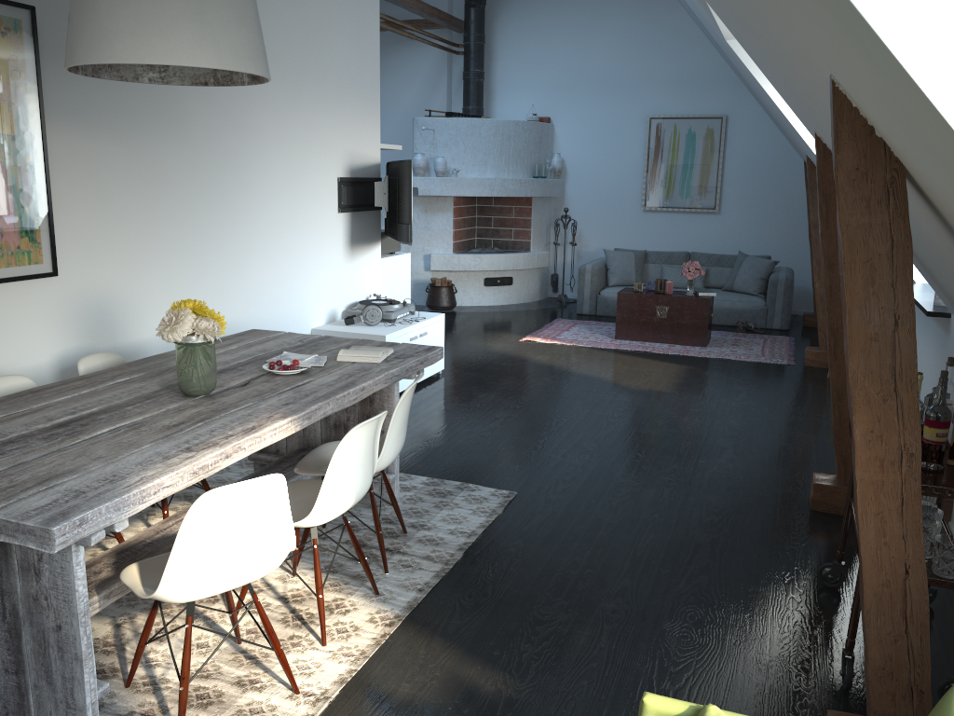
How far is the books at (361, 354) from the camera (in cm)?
387.1
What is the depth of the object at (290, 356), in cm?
377.4
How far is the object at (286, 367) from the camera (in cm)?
355.8
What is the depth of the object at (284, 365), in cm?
355.1
